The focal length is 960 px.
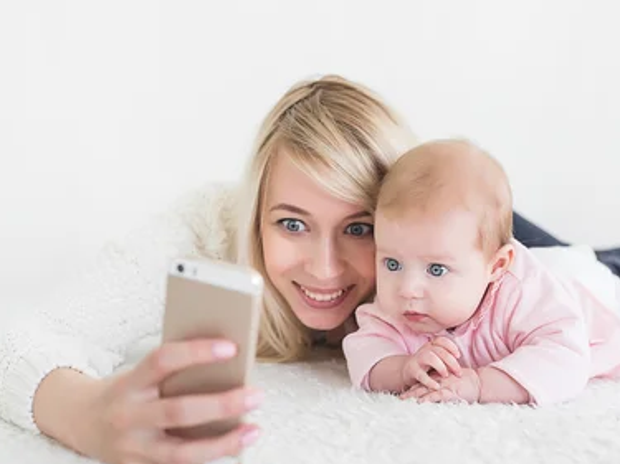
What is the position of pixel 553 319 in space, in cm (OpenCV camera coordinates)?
(29, 11, 115)

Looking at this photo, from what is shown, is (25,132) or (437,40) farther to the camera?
(437,40)

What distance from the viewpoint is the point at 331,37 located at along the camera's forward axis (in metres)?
2.33

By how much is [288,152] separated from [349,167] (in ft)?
0.31

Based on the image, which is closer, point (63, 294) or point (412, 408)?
point (412, 408)

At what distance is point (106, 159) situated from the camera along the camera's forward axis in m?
2.04

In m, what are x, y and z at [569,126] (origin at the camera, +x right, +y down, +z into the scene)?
(0.76, -0.31, 2.82)

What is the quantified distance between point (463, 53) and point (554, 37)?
0.37m

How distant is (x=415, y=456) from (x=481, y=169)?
15.5 inches

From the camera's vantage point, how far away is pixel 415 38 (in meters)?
2.48

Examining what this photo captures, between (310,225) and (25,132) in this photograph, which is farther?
(25,132)

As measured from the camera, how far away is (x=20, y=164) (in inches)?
75.1

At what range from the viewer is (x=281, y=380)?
49.1 inches

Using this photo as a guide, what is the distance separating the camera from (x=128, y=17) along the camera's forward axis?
202 centimetres

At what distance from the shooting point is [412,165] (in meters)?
1.15

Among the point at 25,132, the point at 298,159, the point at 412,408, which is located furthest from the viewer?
the point at 25,132

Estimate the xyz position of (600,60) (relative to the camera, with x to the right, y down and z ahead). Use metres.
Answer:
(0.84, -0.50, 2.79)

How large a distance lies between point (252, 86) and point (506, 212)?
1177 mm

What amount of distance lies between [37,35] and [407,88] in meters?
0.98

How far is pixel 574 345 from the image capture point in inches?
44.5

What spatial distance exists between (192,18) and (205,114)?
8.2 inches

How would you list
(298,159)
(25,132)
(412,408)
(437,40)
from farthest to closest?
1. (437,40)
2. (25,132)
3. (298,159)
4. (412,408)

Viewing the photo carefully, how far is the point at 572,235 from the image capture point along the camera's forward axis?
2.84 metres
